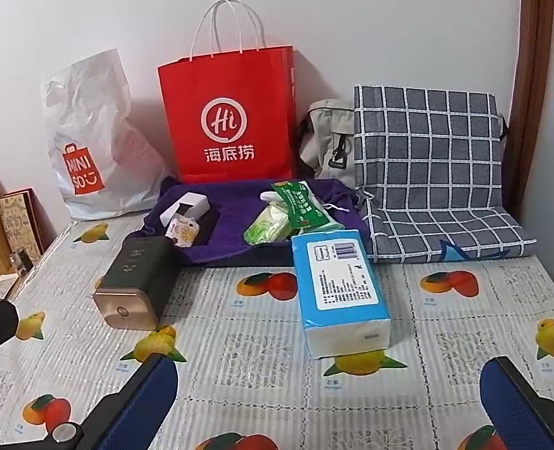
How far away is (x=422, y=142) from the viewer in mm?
541

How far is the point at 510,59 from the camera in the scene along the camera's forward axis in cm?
57.2

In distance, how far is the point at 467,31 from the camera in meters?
0.563

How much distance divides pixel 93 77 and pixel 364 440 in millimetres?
652

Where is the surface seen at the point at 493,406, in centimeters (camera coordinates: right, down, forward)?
(6.4, 5.4, 8.3)

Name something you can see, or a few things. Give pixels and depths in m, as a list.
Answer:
- dark tin (133,287): 0.403 m
- purple cloth (235,220): 0.613 m
- fruit-print tablecloth (381,418): 0.291 m
- grey checked cushion (430,174): 0.555 m
- small snack packet (184,232): 0.558 m
- red paper bag (229,115): 0.610 m

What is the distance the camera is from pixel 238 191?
670 mm

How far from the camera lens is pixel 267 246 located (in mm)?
480

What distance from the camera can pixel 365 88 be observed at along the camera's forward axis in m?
0.534

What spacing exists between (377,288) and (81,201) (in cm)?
60.4

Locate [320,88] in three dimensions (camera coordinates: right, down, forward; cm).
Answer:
(8.0, -27.4, 67.7)

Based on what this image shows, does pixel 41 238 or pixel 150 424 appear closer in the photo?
pixel 150 424

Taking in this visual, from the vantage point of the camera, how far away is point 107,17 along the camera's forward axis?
2.017 ft

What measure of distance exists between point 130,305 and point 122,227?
11.23 inches

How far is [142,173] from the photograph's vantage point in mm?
651

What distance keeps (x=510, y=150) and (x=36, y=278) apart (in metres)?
0.992

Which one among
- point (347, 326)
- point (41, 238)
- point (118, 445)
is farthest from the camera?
point (41, 238)

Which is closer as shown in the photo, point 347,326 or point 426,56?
point 347,326
